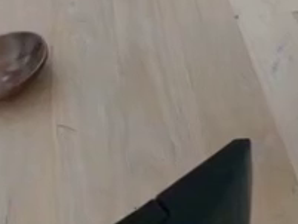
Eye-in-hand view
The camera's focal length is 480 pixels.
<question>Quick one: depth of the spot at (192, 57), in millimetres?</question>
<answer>359 millimetres</answer>
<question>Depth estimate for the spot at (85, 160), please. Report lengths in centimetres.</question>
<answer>32 centimetres</answer>
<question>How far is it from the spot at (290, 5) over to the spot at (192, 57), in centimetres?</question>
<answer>10 centimetres</answer>
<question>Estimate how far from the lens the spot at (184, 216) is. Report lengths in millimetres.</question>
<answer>71 millimetres</answer>
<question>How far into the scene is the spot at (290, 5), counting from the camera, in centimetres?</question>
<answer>38 centimetres</answer>
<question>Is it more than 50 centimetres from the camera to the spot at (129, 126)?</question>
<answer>No</answer>
